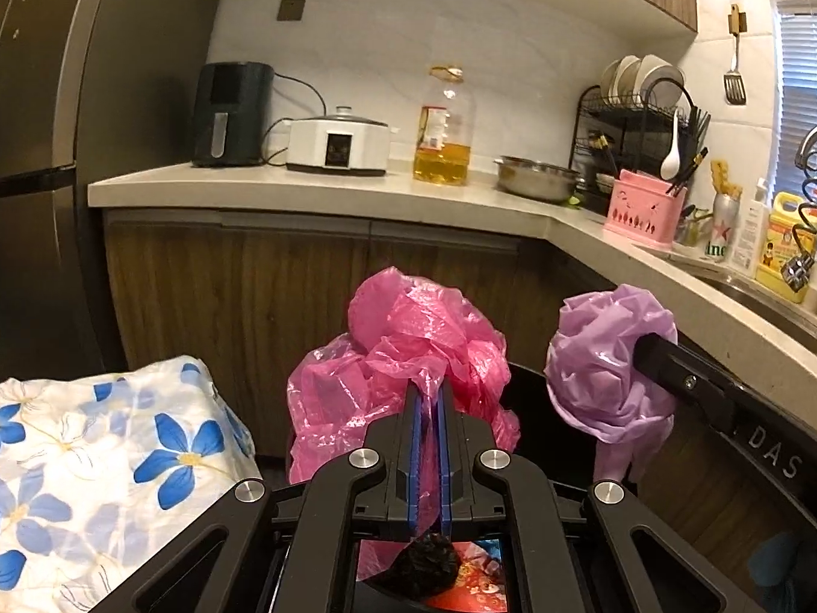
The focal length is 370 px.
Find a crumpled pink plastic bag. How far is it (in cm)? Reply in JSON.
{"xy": [411, 348], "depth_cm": 12.6}
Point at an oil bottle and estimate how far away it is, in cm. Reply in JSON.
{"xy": [444, 126], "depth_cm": 90.9}
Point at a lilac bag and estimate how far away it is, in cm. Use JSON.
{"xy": [610, 367], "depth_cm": 14.8}
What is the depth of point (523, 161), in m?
1.00
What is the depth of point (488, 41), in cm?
101.9
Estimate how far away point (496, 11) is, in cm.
97.3
